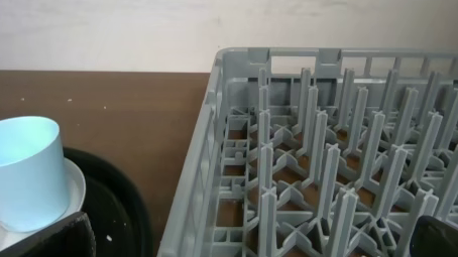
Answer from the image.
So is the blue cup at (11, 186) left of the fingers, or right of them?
left

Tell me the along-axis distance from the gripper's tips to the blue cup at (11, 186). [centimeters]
13 centimeters

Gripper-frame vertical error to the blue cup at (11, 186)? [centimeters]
down 9 centimeters

